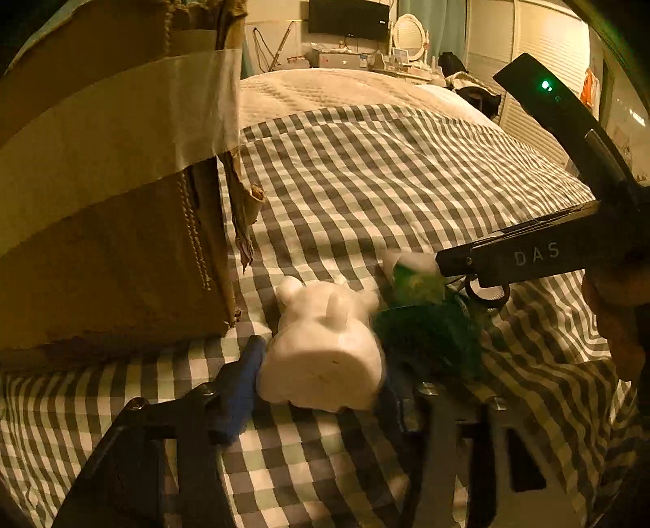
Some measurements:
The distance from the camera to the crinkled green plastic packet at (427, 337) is 115mm.
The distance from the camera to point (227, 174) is 68mm.
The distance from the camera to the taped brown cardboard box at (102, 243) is 53mm.
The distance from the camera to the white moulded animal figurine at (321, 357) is 85mm.
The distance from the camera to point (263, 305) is 139mm.
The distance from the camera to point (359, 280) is 154mm.
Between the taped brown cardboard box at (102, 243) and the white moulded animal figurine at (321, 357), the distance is 82mm.
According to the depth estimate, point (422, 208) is 184mm from the camera.
